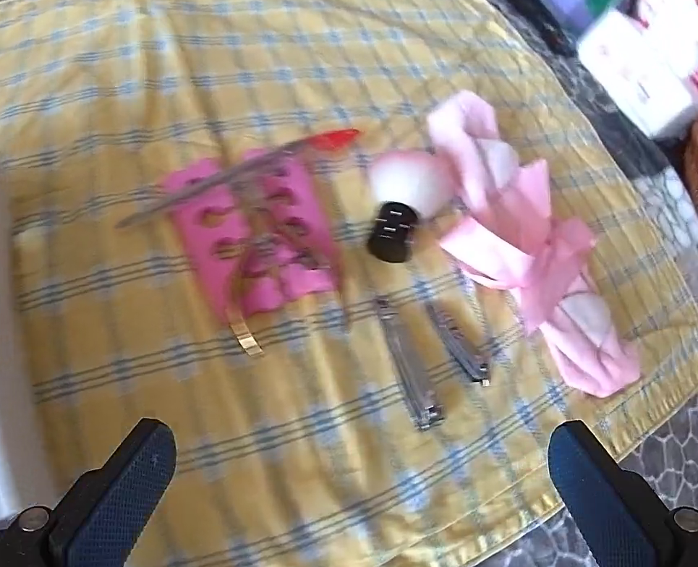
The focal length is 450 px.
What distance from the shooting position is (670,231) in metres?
0.387

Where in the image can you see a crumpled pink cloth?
(524,237)

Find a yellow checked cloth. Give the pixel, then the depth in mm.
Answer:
[234, 71], 287 mm

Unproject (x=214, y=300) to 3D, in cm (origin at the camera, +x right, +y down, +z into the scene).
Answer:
(-6.5, 0.8, 20.9)

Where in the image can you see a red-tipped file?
[249,168]

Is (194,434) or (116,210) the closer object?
(194,434)

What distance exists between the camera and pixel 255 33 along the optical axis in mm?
312

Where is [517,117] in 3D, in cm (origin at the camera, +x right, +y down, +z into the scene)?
(15.2, -15.2, 36.6)

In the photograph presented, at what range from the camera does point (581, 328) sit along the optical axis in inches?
10.23

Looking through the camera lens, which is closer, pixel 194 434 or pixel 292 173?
pixel 194 434

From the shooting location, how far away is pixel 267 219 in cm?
23.3

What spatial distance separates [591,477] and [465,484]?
145 mm

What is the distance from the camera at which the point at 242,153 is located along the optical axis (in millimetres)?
257

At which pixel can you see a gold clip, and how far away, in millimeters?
(245, 335), 209 millimeters

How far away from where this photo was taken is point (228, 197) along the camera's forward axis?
9.11 inches

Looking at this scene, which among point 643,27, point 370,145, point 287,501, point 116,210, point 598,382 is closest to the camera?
point 287,501

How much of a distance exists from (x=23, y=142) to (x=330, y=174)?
199mm

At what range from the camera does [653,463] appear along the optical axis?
252mm

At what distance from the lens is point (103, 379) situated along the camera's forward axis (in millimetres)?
179

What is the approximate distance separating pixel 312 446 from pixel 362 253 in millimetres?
112

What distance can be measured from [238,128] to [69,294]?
0.145 meters

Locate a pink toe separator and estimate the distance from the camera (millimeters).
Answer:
(230, 228), 224 millimeters
